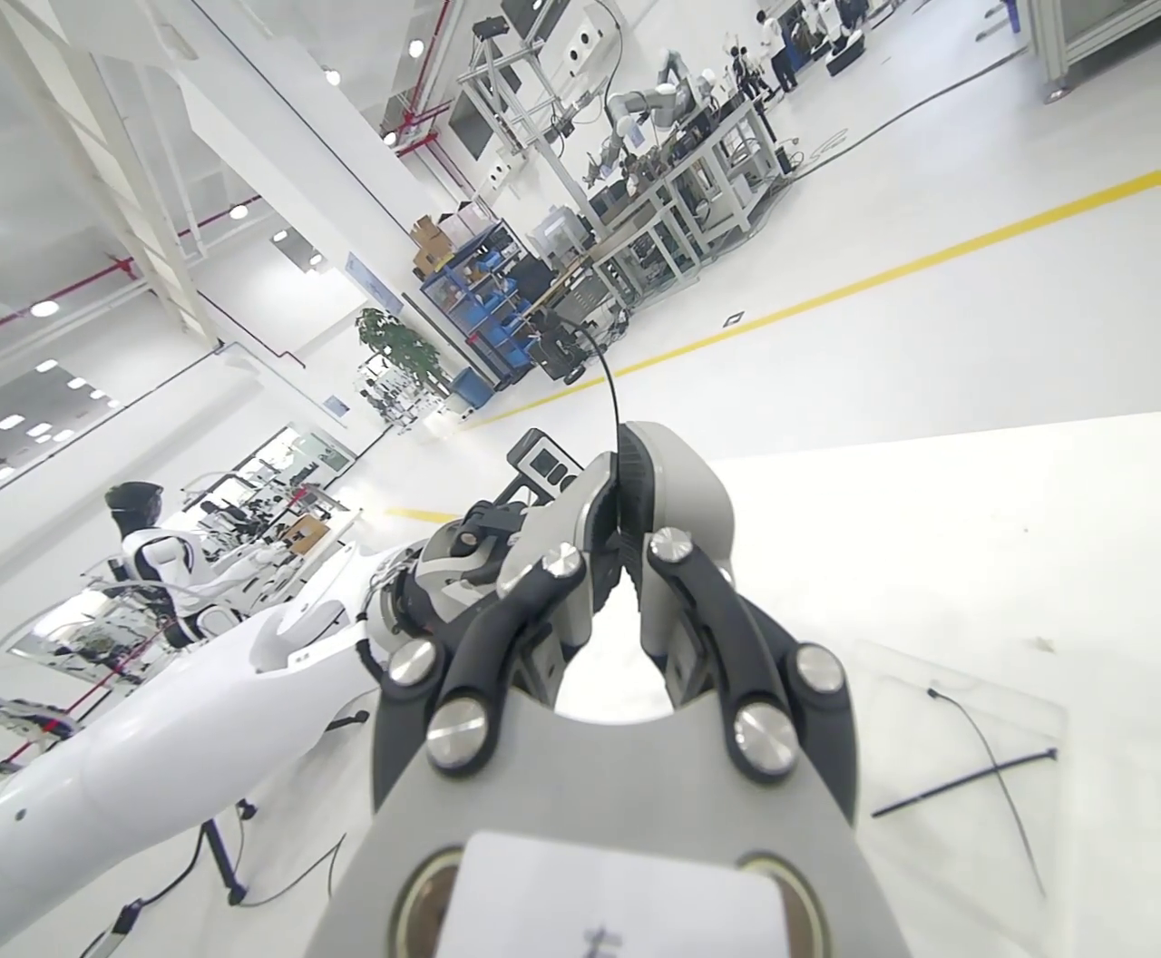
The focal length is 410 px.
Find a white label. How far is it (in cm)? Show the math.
Position in the image: (526, 896)
Edges: (453, 894), (779, 894)
Size in pixels = 779 - 453 = 326 px
Physical size ~ 3.7 cm
Distance from the camera = focal length * physical size / size in pixels = 410 * 3.7 / 326 = 4.7 cm
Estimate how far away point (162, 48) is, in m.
3.237
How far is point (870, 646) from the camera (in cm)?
28.7
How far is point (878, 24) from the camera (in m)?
4.622
